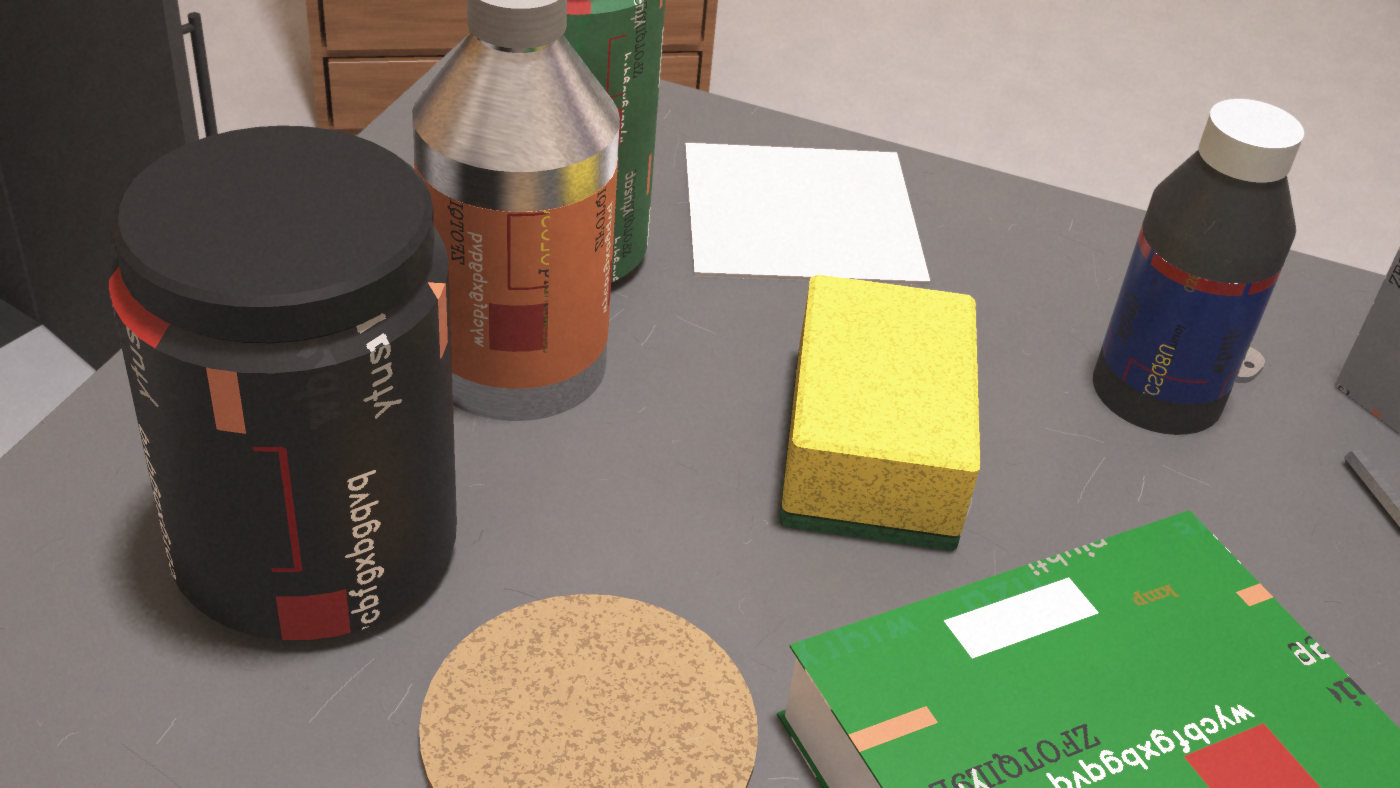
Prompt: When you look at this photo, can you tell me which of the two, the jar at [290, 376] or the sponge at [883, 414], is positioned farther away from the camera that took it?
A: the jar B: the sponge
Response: B

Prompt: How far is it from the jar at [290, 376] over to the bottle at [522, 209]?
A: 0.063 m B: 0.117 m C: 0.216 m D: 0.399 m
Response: B

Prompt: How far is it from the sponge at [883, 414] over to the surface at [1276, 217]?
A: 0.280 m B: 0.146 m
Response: B

